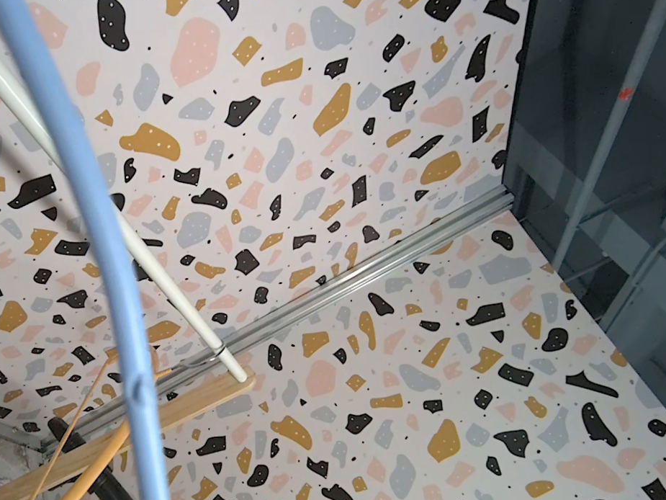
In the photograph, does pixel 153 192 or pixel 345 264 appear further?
pixel 345 264

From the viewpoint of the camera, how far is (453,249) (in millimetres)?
942

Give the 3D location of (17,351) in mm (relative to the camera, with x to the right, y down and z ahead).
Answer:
(-461, 137, 611)

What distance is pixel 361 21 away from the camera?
574 mm

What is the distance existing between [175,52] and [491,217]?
653 millimetres

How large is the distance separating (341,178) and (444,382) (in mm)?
348

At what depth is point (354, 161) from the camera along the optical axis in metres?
0.722

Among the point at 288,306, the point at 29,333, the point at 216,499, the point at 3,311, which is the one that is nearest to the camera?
the point at 3,311

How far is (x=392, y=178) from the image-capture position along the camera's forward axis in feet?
2.608

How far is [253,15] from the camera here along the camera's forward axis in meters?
0.493

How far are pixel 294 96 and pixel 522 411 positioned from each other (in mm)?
550

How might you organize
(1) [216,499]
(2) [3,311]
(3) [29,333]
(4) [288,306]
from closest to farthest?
(2) [3,311] → (3) [29,333] → (1) [216,499] → (4) [288,306]

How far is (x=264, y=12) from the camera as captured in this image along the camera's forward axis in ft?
1.637

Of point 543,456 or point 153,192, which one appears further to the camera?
point 543,456

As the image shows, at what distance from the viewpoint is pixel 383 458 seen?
2.564ft

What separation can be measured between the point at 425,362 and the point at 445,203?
252mm

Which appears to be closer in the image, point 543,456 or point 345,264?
point 543,456

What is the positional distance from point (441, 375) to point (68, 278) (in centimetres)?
59.3

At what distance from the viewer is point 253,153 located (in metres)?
0.613

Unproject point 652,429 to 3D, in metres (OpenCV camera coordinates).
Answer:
(0.412, 0.236, 0.795)

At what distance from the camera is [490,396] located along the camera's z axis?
0.825 meters

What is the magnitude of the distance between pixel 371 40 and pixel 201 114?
202mm

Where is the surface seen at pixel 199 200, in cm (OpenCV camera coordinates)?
(-17.2, -6.0, 61.7)
